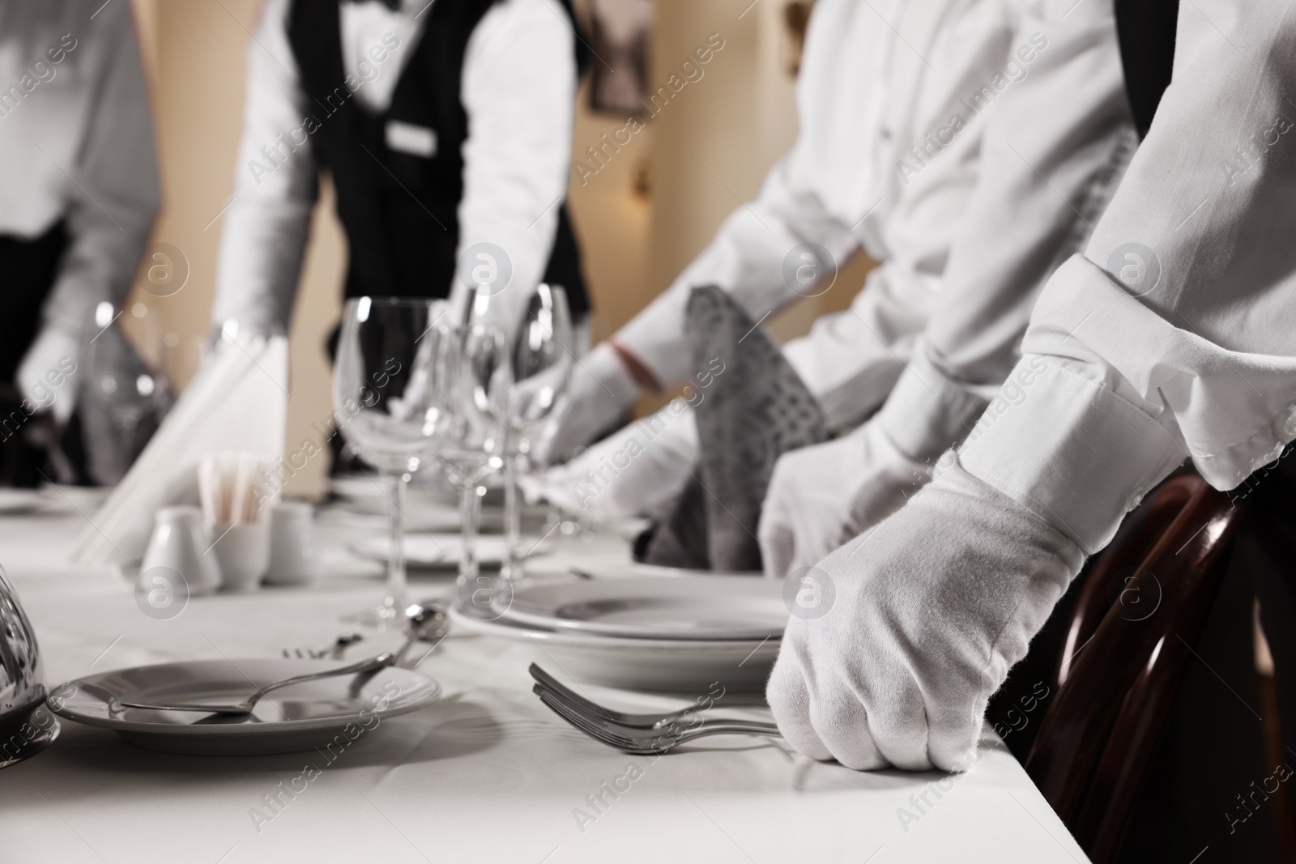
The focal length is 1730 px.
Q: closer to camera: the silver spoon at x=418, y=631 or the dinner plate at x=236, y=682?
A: The dinner plate.
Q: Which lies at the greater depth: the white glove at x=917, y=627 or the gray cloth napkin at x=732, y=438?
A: The gray cloth napkin.
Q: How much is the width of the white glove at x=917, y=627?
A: 90 mm.
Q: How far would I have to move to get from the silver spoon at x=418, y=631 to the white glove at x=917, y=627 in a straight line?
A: 326 mm.
